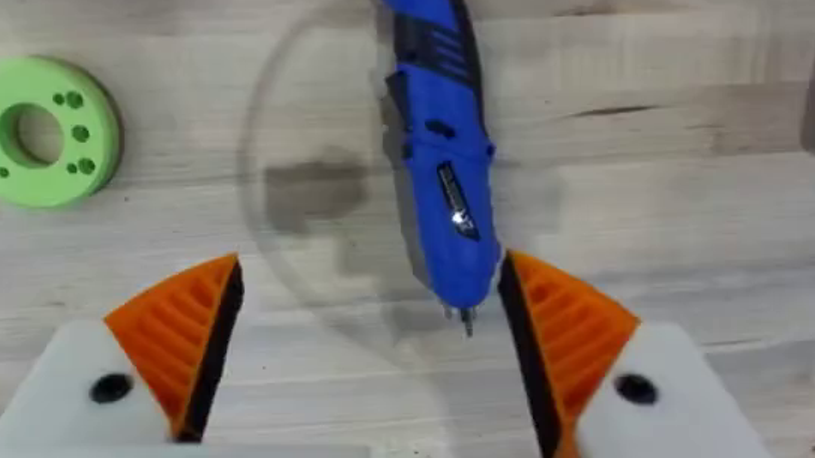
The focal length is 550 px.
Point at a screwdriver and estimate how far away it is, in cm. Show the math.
Position in the image: (440, 146)
Opposite edges: (404, 161), (493, 145)
Span in the image = √((493 - 404)² + (161 - 145)²) = 90 px
True span ≈ 5.3 cm
Depth = focal length · true span / span in the image = 550 · 5.3 / 90 = 32.4 cm
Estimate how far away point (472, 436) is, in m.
0.42
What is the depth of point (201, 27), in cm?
32.8
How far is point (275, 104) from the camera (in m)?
0.34
